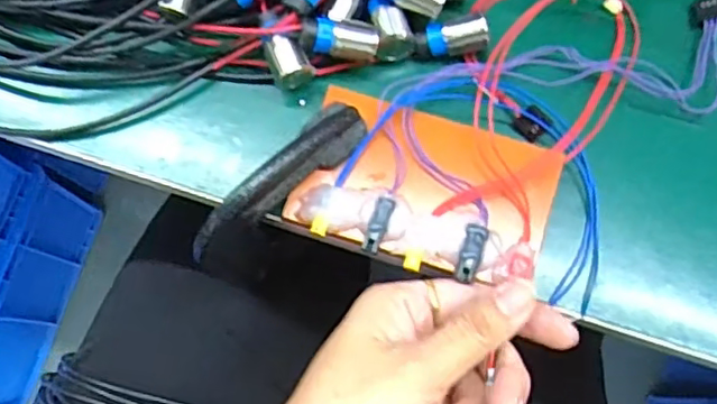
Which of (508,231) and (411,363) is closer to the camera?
(411,363)

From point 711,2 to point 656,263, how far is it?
13.5cm

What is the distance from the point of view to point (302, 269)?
437 millimetres

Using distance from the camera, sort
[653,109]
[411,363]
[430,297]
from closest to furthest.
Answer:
1. [411,363]
2. [430,297]
3. [653,109]

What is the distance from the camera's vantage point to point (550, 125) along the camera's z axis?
325 millimetres

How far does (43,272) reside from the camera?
3.191 feet

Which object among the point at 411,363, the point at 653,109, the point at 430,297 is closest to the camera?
the point at 411,363

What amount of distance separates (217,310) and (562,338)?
22.4cm

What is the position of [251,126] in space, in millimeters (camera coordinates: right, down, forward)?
(-54, -38, 342)

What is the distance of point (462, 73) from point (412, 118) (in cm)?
3.3

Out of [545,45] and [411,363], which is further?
[545,45]

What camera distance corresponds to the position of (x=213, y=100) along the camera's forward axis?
0.346 m

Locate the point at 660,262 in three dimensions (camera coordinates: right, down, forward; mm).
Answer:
(140, 28, 320)

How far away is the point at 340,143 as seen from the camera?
31.8 centimetres

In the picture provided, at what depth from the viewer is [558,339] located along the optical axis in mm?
294

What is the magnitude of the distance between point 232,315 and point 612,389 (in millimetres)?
739

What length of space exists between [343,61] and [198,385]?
0.749 ft

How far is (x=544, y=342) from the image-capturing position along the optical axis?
0.972 ft

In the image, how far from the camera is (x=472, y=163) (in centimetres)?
31.8

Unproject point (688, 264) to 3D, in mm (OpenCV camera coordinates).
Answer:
(152, 29, 318)

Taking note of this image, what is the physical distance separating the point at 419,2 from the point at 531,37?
0.063 meters

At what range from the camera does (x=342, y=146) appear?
319mm
